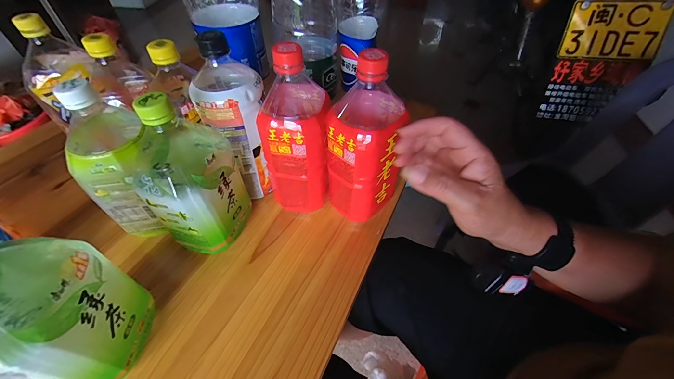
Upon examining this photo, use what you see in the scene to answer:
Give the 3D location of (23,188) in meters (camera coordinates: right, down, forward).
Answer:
(-0.512, -0.001, 0.470)

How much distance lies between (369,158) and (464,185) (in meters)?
0.109

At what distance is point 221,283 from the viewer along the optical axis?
35.5cm

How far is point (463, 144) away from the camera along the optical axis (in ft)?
0.782

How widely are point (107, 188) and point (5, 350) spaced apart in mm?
170

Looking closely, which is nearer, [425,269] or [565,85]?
[425,269]

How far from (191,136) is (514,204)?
0.353 meters

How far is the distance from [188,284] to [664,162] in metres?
0.921

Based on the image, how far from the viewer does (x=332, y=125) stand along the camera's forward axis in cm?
31.1

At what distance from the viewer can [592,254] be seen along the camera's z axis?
27.7cm

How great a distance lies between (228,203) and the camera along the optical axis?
0.341 metres

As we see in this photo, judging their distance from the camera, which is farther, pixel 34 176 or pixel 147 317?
pixel 34 176

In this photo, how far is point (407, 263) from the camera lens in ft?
1.511

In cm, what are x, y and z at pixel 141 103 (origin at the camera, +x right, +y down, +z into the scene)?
(-17.1, -7.6, 25.2)

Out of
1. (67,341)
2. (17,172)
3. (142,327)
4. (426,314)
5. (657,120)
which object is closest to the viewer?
(67,341)

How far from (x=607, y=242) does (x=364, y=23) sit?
42.9cm

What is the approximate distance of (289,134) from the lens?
0.309 metres

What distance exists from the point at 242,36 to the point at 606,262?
1.654ft

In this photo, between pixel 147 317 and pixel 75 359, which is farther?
pixel 147 317

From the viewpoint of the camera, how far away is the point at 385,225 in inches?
15.89

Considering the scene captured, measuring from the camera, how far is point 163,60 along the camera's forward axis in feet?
1.106

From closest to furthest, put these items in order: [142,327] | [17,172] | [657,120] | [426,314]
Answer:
[142,327] → [426,314] → [17,172] → [657,120]

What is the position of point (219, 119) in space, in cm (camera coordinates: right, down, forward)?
(-13.3, -8.0, 32.5)
